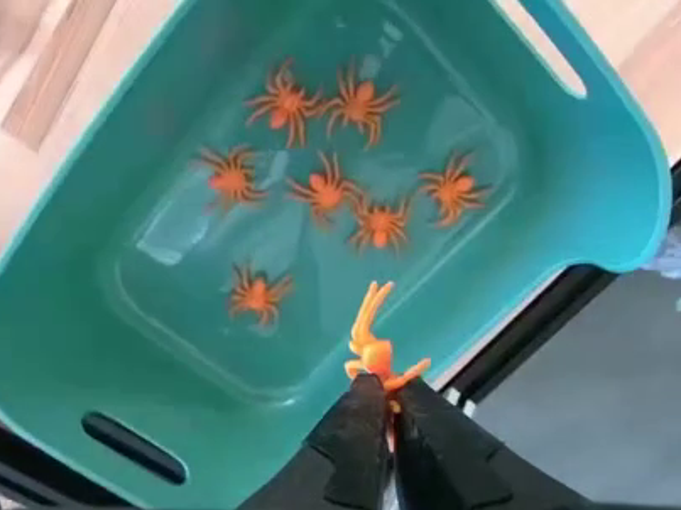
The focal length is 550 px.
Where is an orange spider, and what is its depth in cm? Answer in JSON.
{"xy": [256, 298], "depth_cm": 24.9}
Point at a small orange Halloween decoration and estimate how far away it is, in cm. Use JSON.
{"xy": [450, 188], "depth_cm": 23.0}
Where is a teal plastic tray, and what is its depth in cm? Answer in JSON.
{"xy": [105, 336], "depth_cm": 23.1}
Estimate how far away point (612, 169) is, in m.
0.173
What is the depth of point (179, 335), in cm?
25.4
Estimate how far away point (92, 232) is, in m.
0.213
